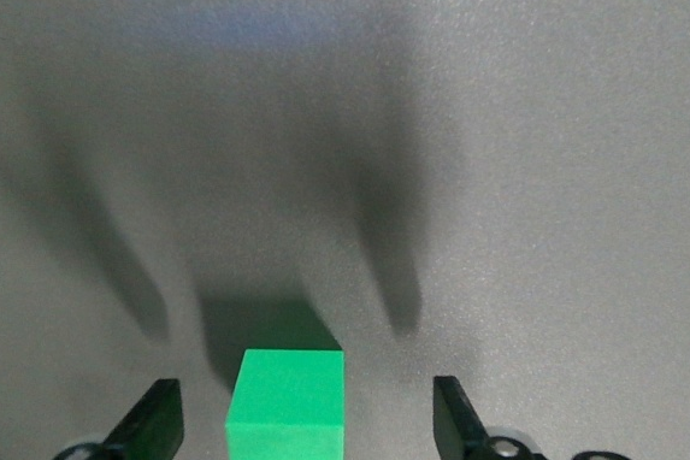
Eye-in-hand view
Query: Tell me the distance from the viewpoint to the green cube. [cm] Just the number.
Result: 13.7
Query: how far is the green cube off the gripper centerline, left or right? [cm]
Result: left: 0.5
